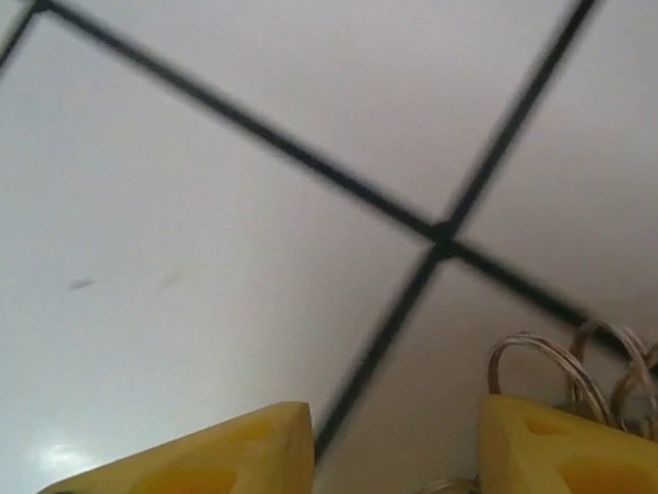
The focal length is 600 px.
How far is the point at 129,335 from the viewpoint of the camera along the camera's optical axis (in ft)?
0.382

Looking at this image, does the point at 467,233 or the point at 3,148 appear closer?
the point at 467,233

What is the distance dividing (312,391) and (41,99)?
81 millimetres

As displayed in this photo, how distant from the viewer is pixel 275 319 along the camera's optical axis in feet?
0.356

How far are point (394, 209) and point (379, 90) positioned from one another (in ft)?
0.072

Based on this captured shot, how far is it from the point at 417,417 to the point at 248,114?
62 mm

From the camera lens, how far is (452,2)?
10.4cm

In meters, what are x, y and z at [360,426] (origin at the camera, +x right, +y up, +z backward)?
(0.006, -0.030, -0.103)

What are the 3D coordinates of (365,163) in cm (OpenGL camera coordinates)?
(0.7, 1.5, -10.6)

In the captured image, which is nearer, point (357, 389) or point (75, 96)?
point (357, 389)

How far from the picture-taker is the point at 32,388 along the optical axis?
12.1 cm

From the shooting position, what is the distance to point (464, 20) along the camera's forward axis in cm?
10.3

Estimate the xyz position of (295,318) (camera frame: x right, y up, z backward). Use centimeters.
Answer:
(-0.6, -1.2, -10.8)

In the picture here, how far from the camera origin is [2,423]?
12.3 cm

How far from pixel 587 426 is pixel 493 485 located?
0.016 m

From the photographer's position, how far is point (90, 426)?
0.117 meters

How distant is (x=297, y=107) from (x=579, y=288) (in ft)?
0.193

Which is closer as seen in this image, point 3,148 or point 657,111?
point 657,111

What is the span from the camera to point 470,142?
0.101 metres

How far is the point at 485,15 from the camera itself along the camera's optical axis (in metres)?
0.102

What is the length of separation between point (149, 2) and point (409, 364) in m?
0.087
